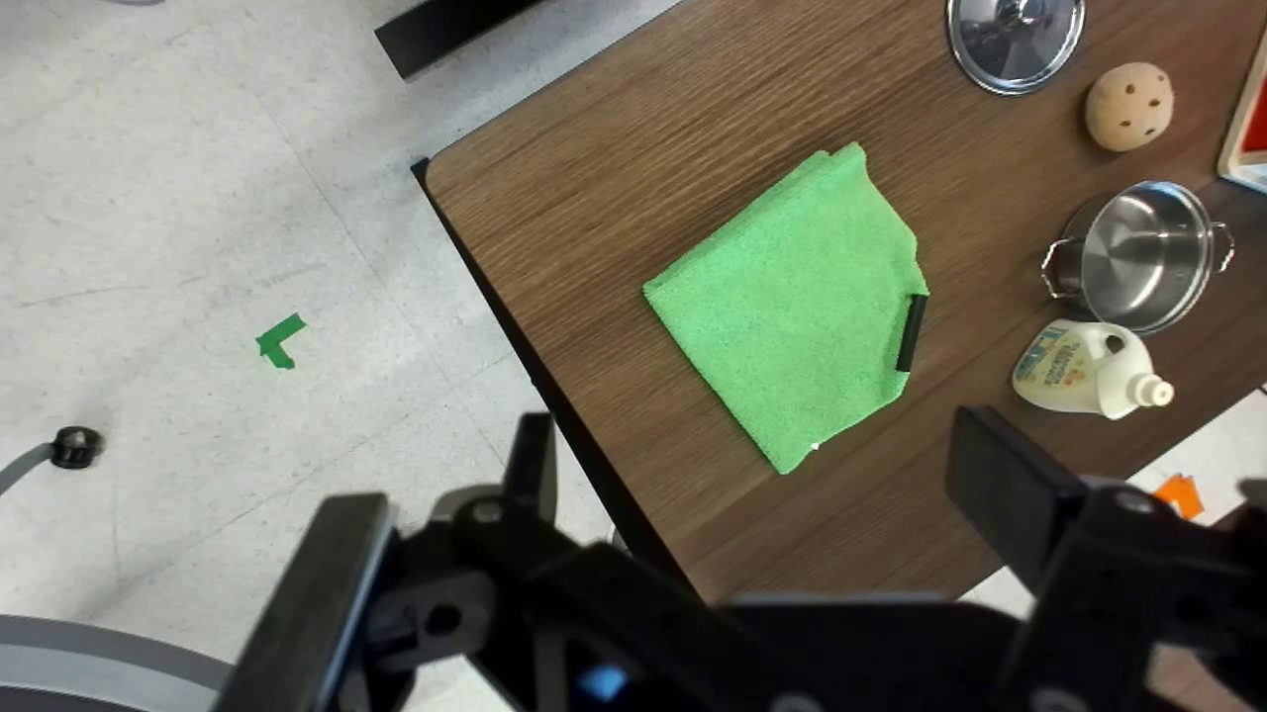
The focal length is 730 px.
[request] Quick one: is the towel under 36 cm wide?
[1] No [2] Yes
[reply] 2
[request] how far is the towel near column 780, row 303 from the black strip near column 429, row 28 in real life
[1] 51.8 cm [2] 125.5 cm [3] 33.3 cm [4] 80.7 cm
[reply] 4
